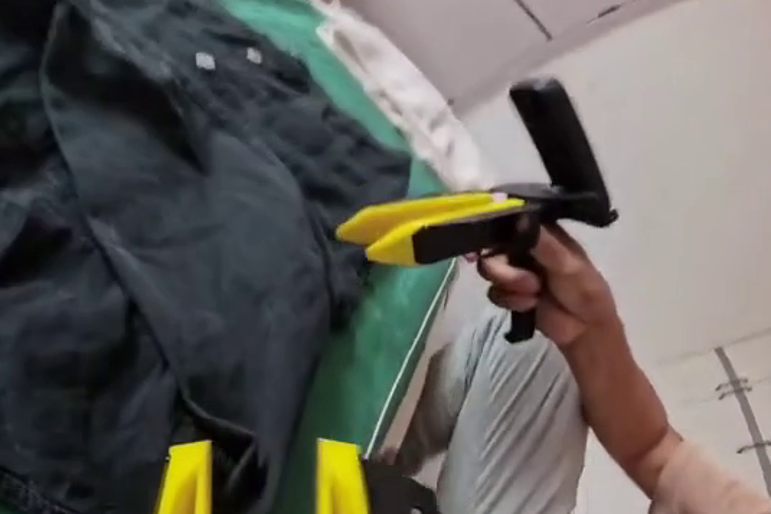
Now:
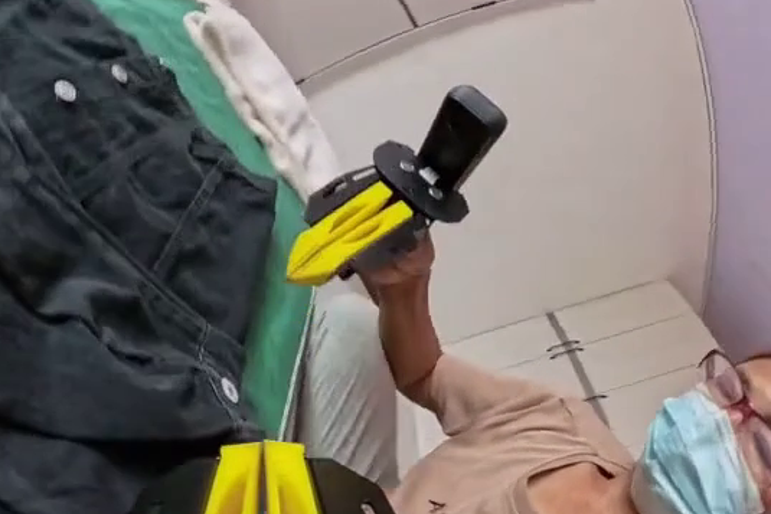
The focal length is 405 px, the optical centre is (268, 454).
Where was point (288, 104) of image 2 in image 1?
[426, 102]
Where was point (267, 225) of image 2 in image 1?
[400, 186]
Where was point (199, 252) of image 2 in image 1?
[331, 190]
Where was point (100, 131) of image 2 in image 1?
[237, 92]
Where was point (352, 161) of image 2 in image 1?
[507, 181]
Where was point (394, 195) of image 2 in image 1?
moved
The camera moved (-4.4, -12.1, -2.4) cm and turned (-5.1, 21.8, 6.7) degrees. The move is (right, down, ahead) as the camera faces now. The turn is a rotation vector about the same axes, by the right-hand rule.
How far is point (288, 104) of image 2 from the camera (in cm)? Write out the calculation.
Same point in image 1: (426, 102)
Lens distortion: too large to triangulate
Depth ≈ 71.1 cm
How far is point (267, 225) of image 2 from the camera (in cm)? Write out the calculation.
Same point in image 1: (400, 186)
Lens distortion: too large to triangulate
Depth ≈ 49.6 cm
